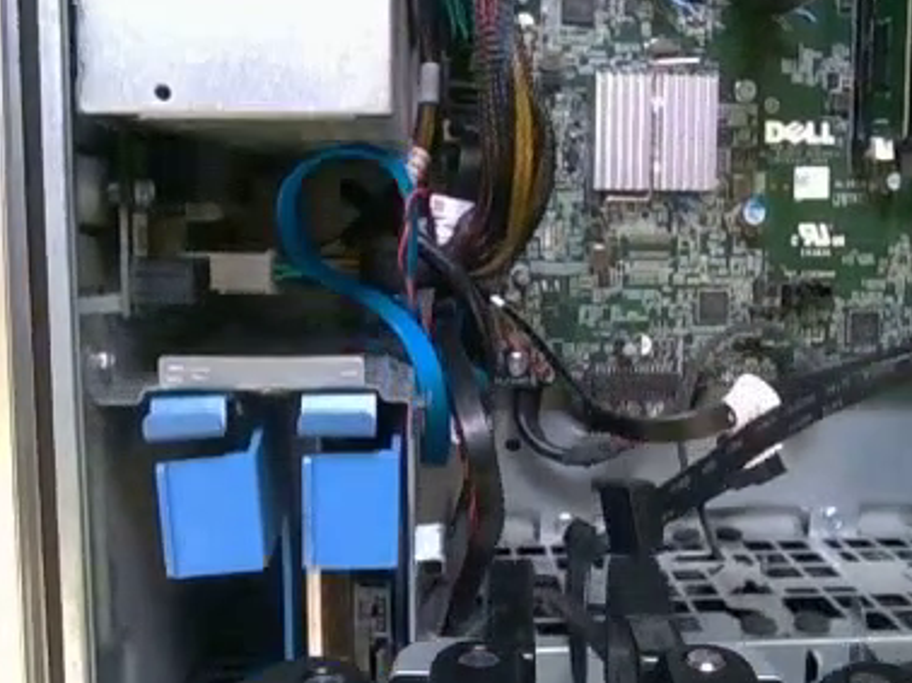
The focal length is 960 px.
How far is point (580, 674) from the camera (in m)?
0.273
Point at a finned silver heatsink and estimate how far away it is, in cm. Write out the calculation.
Position in the image: (657, 119)
Opposite edges: (594, 131), (717, 131)
Size in the image = 717 - 594 = 123 px
Physical size ≈ 4.3 cm
Depth = focal length * physical size / size in the image = 960 * 4.3 / 123 = 33.6 cm
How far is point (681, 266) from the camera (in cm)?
34.6
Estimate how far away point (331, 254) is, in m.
0.278
